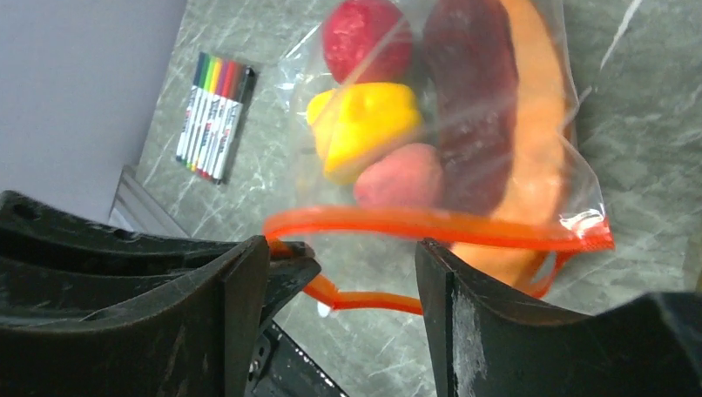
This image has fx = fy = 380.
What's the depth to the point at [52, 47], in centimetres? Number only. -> 44.6
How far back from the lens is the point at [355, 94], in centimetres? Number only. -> 28.1
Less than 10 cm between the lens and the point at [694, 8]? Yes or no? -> No
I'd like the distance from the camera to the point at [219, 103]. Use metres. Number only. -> 0.444
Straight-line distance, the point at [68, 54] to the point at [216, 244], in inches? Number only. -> 17.9
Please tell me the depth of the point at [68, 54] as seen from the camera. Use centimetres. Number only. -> 46.1
